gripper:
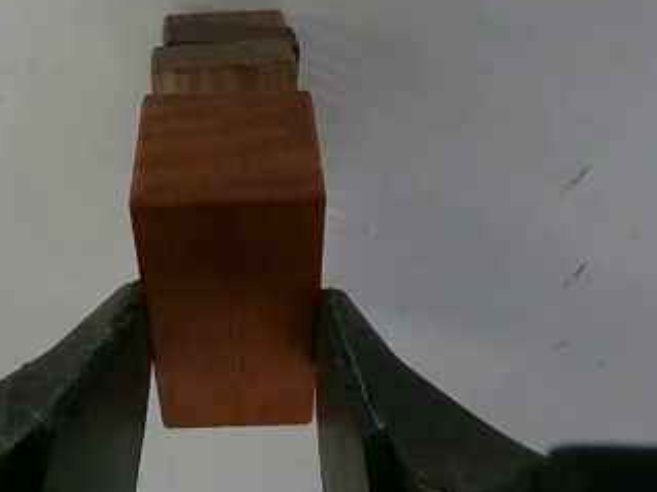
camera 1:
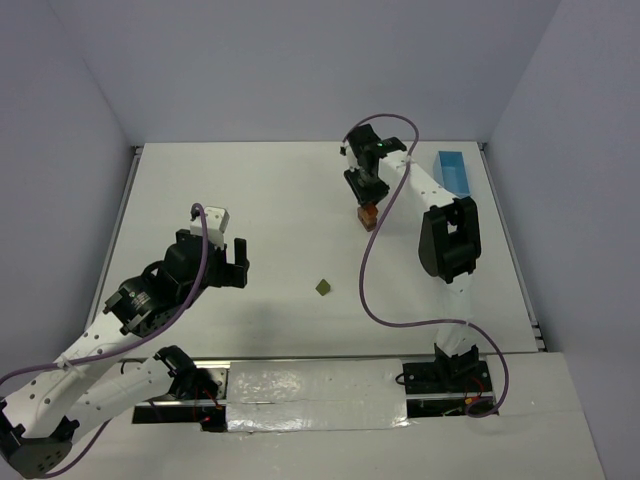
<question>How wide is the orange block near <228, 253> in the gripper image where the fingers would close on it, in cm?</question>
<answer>About 2.9 cm</answer>
